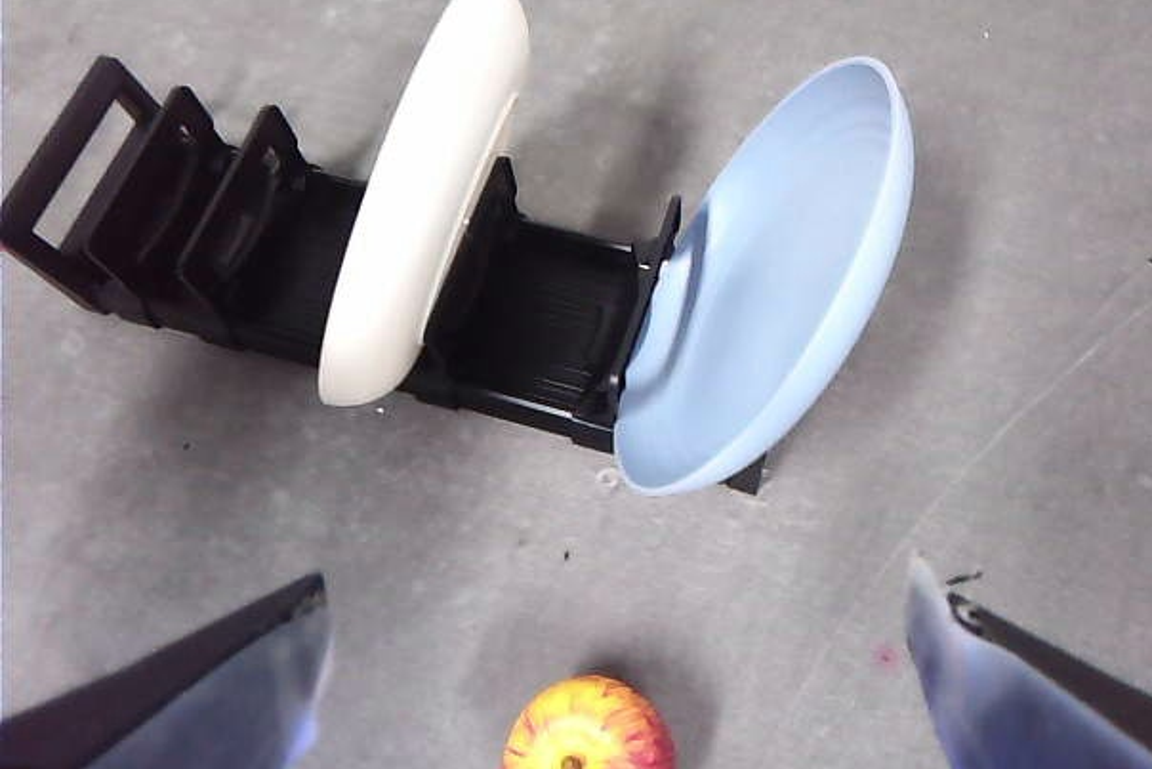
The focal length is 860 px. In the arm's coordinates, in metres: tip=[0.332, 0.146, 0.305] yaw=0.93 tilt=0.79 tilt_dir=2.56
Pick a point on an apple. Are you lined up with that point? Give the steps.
Apple: at (588, 766)
Where the gripper would land if it went straight down: (653, 744)
Gap right in the picture ~ -0.025 m
Gap up in the picture ~ -0.012 m
Picture right, in the arm's axes = (cos(yaw), sin(yaw)) = (cos(0.93), sin(0.93)) = (0.598, 0.802)
Picture up, in the arm's axes = (-sin(yaw), cos(yaw)) = (-0.802, 0.598)
Move = gap right * picture right + gap up * picture up = -0.025 * (0.598, 0.802) + (-0.012) * (-0.802, 0.598) = (-0.005, -0.027) m
Target = tip + move = (0.332, 0.146) + (-0.005, -0.027) = (0.327, 0.119) m
Distance to move = sqrt((-0.005)**2 + (-0.027)**2) = 0.027 m
Lined up (within 0.02 m)? 0.027 >= 0.02, so no
